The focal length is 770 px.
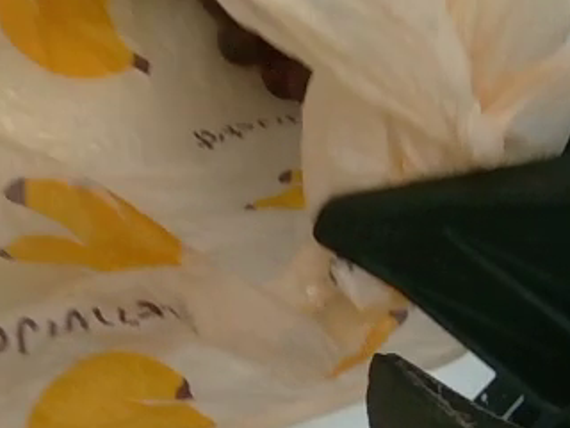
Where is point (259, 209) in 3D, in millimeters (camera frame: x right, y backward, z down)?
(-11, -296, -1)

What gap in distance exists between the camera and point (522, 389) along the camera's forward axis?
0.198 meters

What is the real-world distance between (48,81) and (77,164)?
31 mm

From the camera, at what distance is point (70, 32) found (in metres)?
0.272

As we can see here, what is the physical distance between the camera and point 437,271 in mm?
199

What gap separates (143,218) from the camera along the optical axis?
273 millimetres

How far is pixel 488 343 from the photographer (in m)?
0.199

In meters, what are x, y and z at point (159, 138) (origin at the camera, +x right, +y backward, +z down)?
(-0.047, -0.285, -0.028)

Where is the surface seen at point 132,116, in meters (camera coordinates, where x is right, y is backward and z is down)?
(-0.056, -0.281, -0.035)

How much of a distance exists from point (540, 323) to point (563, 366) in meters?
0.012

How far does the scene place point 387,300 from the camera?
223 millimetres

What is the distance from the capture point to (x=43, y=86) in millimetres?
268

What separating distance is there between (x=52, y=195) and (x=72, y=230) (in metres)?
0.014

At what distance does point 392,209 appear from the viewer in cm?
19.6

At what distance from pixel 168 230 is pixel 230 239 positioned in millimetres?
24

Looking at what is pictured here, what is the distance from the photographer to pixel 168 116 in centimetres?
28.8
